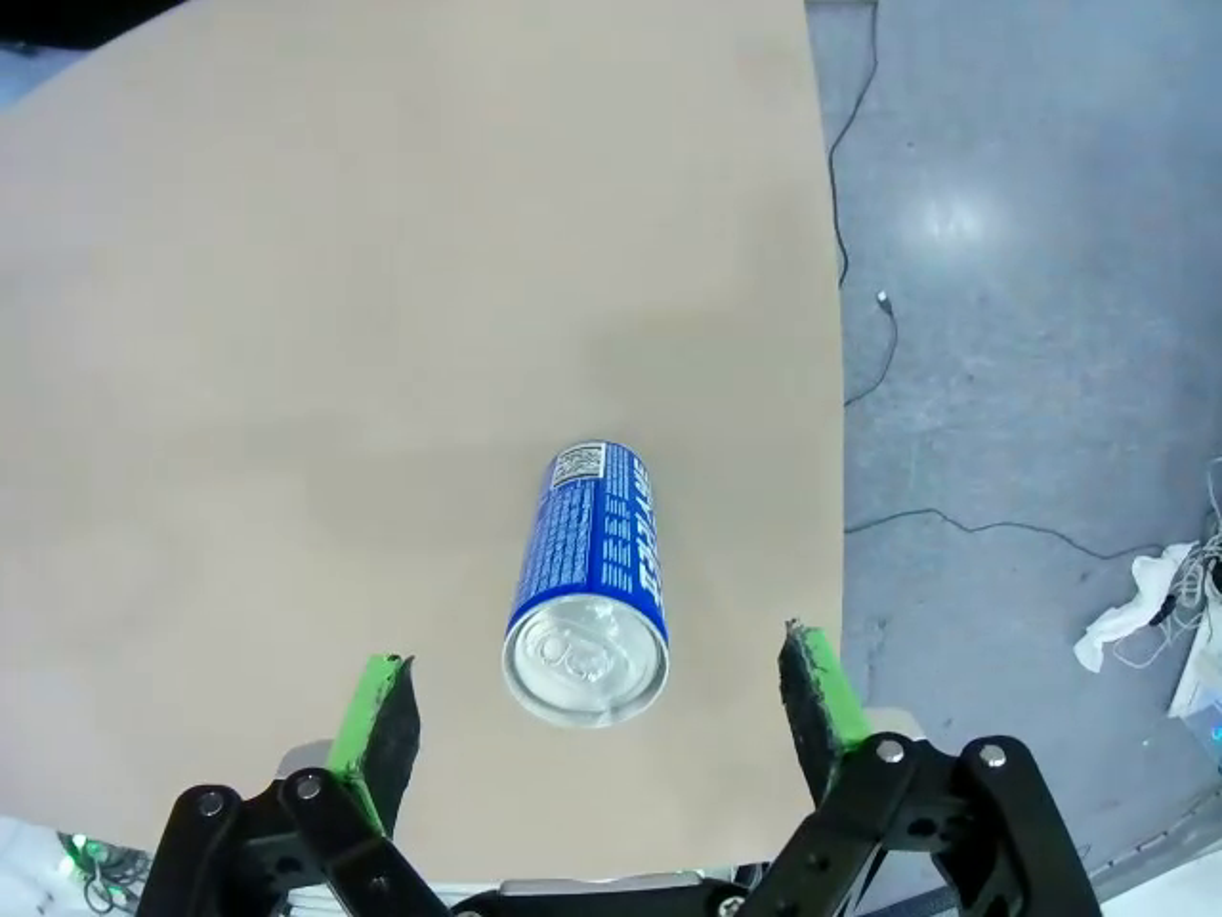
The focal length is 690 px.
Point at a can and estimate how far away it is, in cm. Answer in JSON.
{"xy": [587, 640], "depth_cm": 20.3}
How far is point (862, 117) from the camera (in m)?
1.046
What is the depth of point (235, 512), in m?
0.335
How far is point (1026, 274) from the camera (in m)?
1.137
